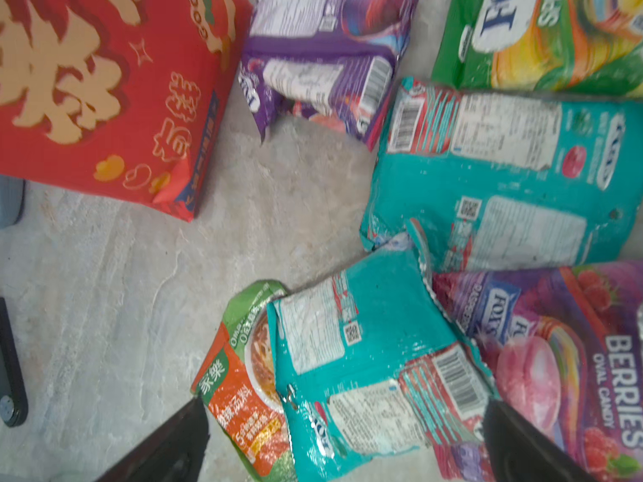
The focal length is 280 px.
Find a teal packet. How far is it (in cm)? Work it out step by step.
Position in the image: (519, 178)
Opposite edges: (501, 269), (518, 96)
Size in pixels = sqrt((518 - 501)**2 + (269 - 96)**2) = 174 px
Real size ~ 10.4 cm
Distance from the camera = focal length * real size / size in pixels = 280 * 10.4 / 174 = 16.7 cm
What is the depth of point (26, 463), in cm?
35.1
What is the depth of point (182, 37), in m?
0.192
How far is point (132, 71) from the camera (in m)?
0.173
